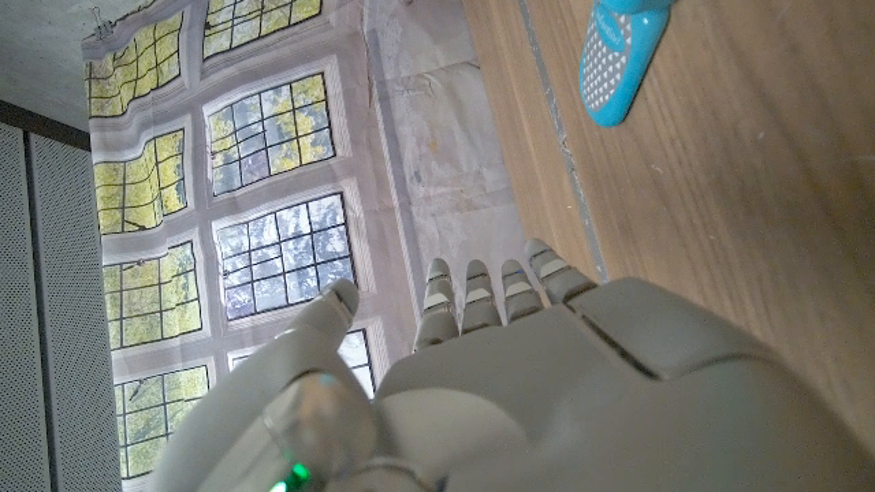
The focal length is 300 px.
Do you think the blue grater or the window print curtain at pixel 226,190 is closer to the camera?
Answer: the blue grater
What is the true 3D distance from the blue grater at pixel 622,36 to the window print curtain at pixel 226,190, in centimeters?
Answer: approx. 66.7 cm
